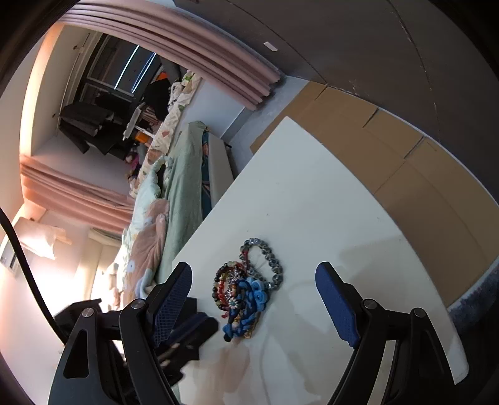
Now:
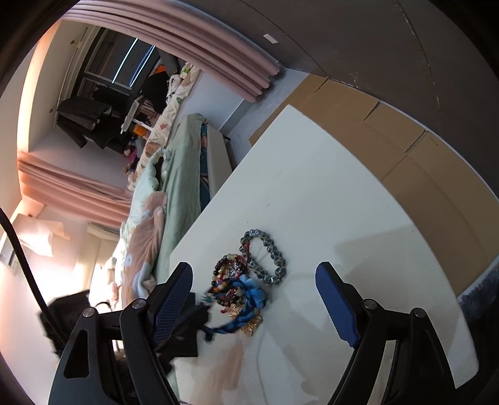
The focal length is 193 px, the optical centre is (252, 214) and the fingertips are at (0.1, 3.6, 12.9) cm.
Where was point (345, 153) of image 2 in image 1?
[340, 164]
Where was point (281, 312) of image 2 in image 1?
[280, 315]
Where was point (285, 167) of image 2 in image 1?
[283, 178]
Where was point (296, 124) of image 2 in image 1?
[294, 135]
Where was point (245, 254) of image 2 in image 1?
[245, 262]
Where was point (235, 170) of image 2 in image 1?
[236, 179]
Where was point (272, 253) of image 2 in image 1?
[270, 261]
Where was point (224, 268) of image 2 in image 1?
[224, 274]
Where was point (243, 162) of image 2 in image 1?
[243, 171]
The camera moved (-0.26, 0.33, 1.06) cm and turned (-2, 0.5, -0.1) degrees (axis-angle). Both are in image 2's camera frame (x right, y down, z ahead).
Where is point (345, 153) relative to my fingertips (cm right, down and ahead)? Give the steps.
In image 1: (340, 164)
Lens distortion: too large to triangulate
Depth by eye ≈ 15.5 cm
Right of the camera ≈ 8.4 cm
Down from the camera ≈ -5.6 cm
Offset = (right, down, depth) - fingertips = (8.4, -5.6, 15.5) - (0.1, 3.6, 12.9) = (8.3, -9.2, 2.6) cm
Would closing now pinch that exact spot? no
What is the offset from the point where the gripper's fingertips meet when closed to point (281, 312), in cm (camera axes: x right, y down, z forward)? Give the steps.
In image 1: (280, 315)
Lens distortion: too large to triangulate
Depth by eye ≈ 16.0 cm
Right of the camera ≈ 2.6 cm
Down from the camera ≈ 8.9 cm
Offset = (right, down, depth) - fingertips = (2.6, 8.9, 16.0) - (0.1, 3.6, 12.9) = (2.5, 5.3, 3.1) cm
Would closing now pinch that exact spot? no
